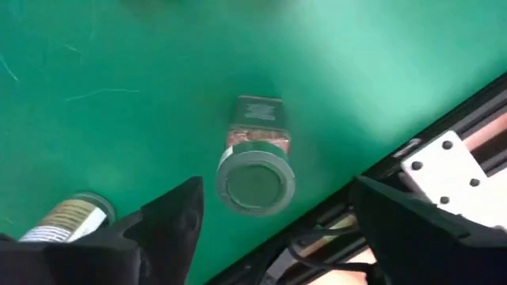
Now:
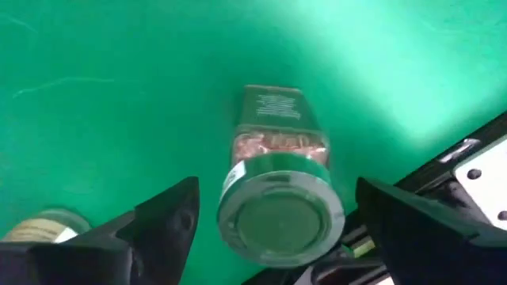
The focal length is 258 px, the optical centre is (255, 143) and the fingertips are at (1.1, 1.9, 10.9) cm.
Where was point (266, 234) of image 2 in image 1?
[246, 192]
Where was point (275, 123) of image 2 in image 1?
[256, 123]
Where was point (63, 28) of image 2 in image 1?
[103, 51]
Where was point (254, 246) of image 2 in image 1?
[239, 201]
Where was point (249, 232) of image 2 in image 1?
[236, 190]
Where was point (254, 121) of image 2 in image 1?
[242, 122]
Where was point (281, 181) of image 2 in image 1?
[254, 157]
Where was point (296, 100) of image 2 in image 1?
[275, 108]
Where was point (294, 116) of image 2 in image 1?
[270, 119]
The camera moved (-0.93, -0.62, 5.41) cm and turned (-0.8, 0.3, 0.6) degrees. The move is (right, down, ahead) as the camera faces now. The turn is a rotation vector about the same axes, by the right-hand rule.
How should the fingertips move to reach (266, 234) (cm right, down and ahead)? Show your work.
Match in image 1: (246, 192)
Lens distortion: small
Corrected for the turn = (246, 192) rotated by (0.8, -0.3, -0.6) degrees = (245, 188)
Shift in y = 188 - 234 = -46 px
Pixels from centre = 188 - 143 = 45 px
Depth = (focal length × move down - pixels from centre × move ahead) / shift = (258 × (-0.62) - 45 × 5.41) / (-46) = (-159.96 - 243.45) / (-46) = -403.41 / (-46) = 8.8 cm
Right of the camera = (x - centre x) × depth / focal length = (266 - 255) × 8.8 / 258 = 0.4 cm
Down from the camera = (y - centre y) × depth / focal length = (234 - 143) × 8.8 / 258 = 3.1 cm
Offset = (right, down, depth) - fingertips = (0.4, 3.1, 8.8) - (1.1, 1.9, 10.9) = (-0.7, 1.2, -2.1) cm
Is that point where the fingertips would close? yes
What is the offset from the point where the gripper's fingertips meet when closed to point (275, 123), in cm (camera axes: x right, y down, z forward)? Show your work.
Match in image 1: (256, 123)
Lens distortion: small
Corrected for the turn = (256, 123) rotated by (0.8, -0.3, -0.6) degrees = (254, 119)
Shift in x = 254 - 275 = -21 px
Pixels from centre = 254 - 255 = -1 px
Depth = (focal length × move right - pixels from centre × move ahead) / shift = (258 × (-0.93) - (-1) × 5.41) / (-21) = (-239.94 - (-5.41)) / (-21) = -234.53 / (-21) = 11.2 cm
Right of the camera = (x - centre x) × depth / focal length = (275 - 255) × 11.2 / 258 = 0.9 cm
Down from the camera = (y - centre y) × depth / focal length = (123 - 143) × 11.2 / 258 = -0.9 cm
Offset = (right, down, depth) - fingertips = (0.9, -0.9, 11.2) - (1.1, 1.9, 10.9) = (-0.2, -2.8, 0.3) cm
Is that point where the fingertips would close? no
